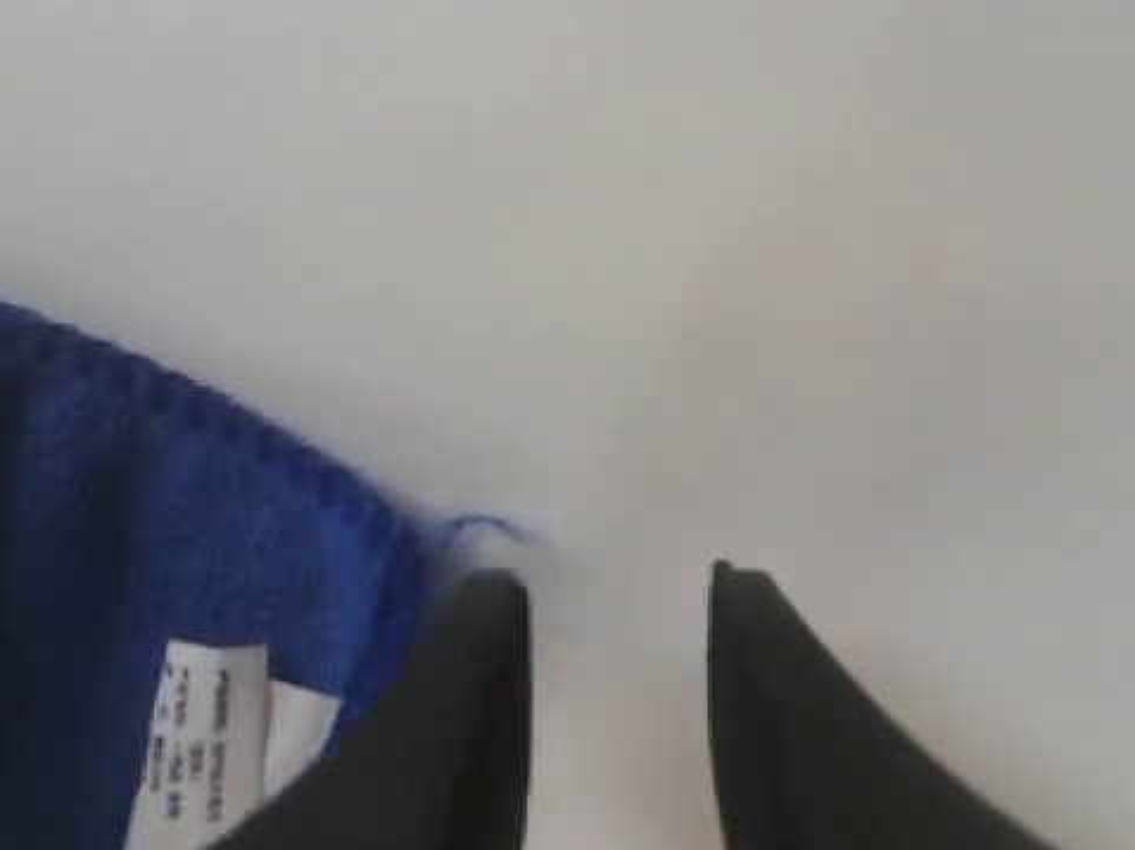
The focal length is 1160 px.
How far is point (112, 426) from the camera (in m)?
0.143
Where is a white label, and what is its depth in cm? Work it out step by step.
Location: (203, 775)
Edge pixels: (149, 743), (262, 767)
Apparent size = √((262 - 149)² + (767 - 743)²) = 116 px
Real size ≈ 1.5 cm
Depth = focal length × real size / apparent size = 1160 × 1.5 / 116 = 15.0 cm
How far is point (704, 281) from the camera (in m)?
0.149
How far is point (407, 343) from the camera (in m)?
0.153
